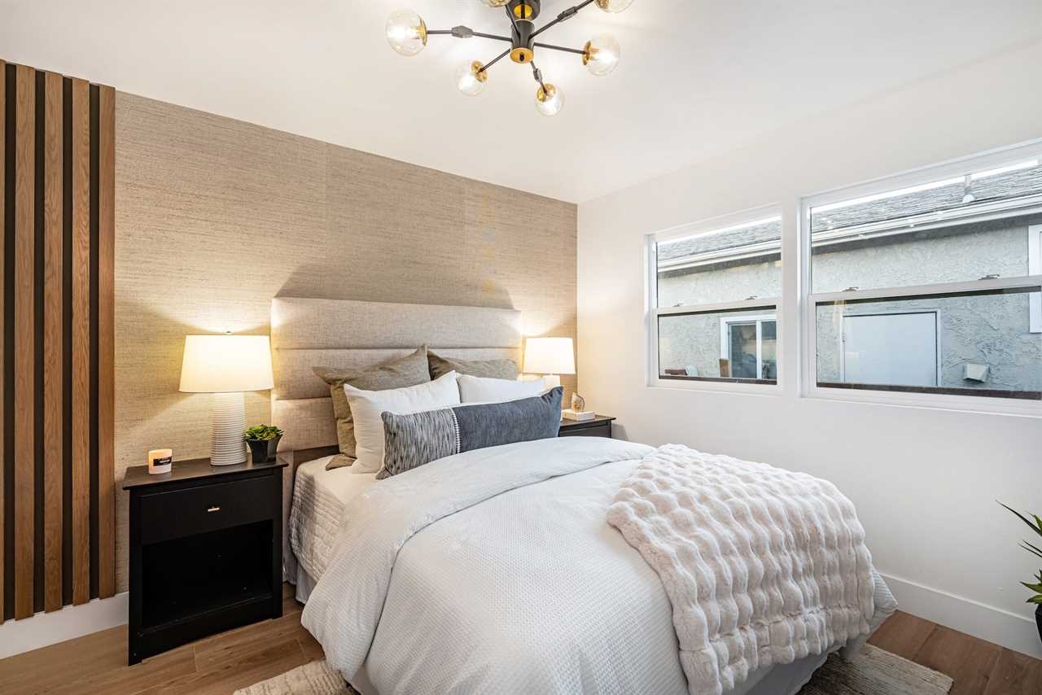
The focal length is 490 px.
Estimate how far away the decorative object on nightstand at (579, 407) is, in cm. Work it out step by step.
Edge pixels: (561, 414), (596, 414)
True span ≈ 25.2 cm
Span in the image = 596 - 561 = 35 px
Distance = focal length * true span / span in the image = 490 * 25.2 / 35 = 352.8 cm
